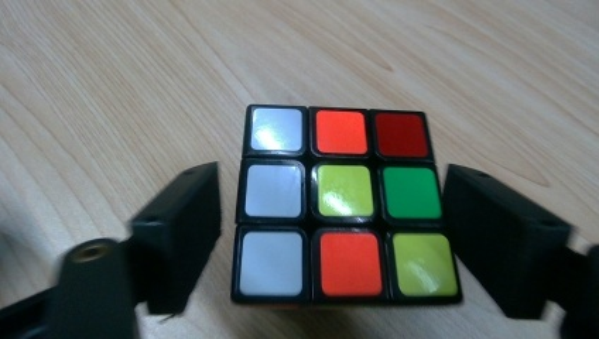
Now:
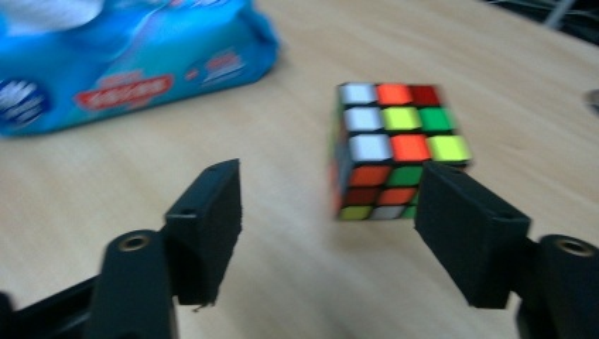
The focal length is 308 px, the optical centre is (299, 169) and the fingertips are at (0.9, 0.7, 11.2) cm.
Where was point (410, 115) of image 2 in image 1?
[357, 186]
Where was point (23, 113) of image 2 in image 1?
out of view
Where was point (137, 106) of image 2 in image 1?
out of view
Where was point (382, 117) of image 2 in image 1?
[307, 186]
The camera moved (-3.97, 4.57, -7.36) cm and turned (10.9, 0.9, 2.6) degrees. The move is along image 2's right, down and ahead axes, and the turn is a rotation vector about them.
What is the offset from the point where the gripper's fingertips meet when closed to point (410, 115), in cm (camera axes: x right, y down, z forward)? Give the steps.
Match in image 1: (357, 186)
Lens distortion: small
Without the rotation = (357, 186) rotated by (-10.9, -0.9, -2.6) degrees = (356, 243)
Parallax in y = 243 - 115 = 128 px
Pixels from centre = 243 - 169 = 74 px
Depth = (focal length * move down - pixels from centre * move ahead) / parallax = (308 * 4.57 - 74 * (-7.36)) / 128 = (1407.56 - (-544.64)) / 128 = 1952.2 / 128 = 15.3 cm
Right of the camera = (x - centre x) * depth / focal length = (410 - 299) * 15.3 / 308 = 5.5 cm
Down from the camera = (y - centre y) * depth / focal length = (115 - 169) * 15.3 / 308 = -2.7 cm
From the fingertips = (right, down, depth) - fingertips = (5.5, -2.7, 15.3) - (0.9, 0.7, 11.2) = (4.6, -3.4, 4.1) cm
Between the fingers? no
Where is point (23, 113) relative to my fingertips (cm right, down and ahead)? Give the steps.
Match in image 1: out of view, so can't triangulate
Depth by eye: about 18.4 cm
Right of the camera = (x - centre x) * depth / focal length = (23 - 299) * 18.4 / 308 = -16.5 cm
Down from the camera = (y - centre y) * depth / focal length = (113 - 169) * 18.4 / 308 = -3.3 cm
From the fingertips = (right, down, depth) - fingertips = (-16.5, -3.3, 18.4) - (0.9, 0.7, 11.2) = (-17.4, -4.0, 7.2) cm
Between the fingers? no
